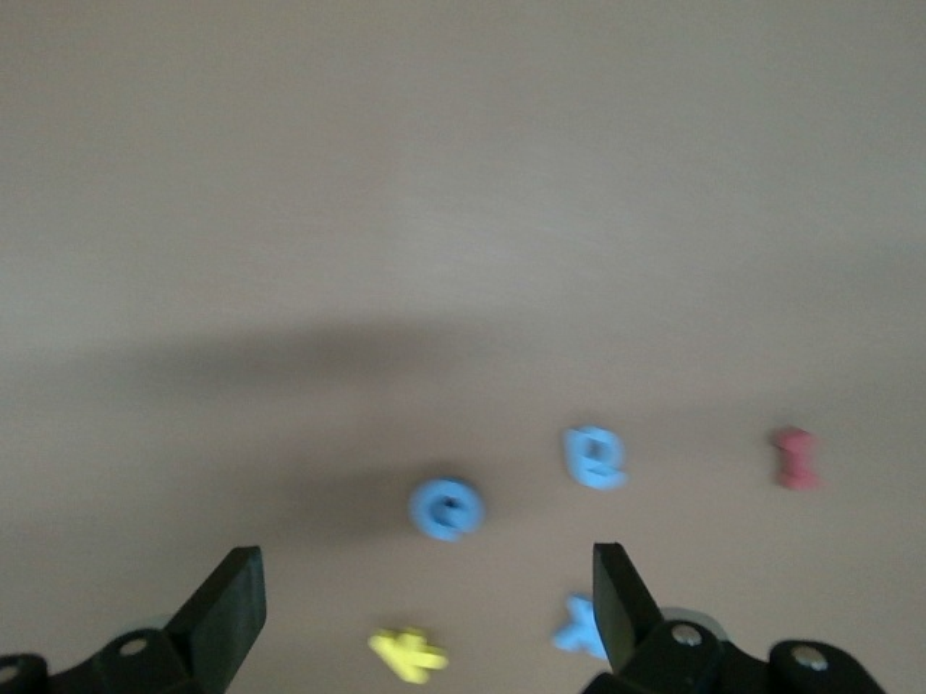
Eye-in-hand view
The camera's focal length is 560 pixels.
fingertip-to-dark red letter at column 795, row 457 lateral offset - right: 19.5 cm
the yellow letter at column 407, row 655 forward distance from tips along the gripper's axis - 12.7 cm
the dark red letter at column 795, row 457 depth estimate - 30.9 cm
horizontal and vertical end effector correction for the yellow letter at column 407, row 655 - left: 2.0 cm; down: 12.4 cm
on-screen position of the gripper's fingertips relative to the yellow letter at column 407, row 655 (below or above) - above
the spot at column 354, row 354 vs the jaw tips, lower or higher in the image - higher
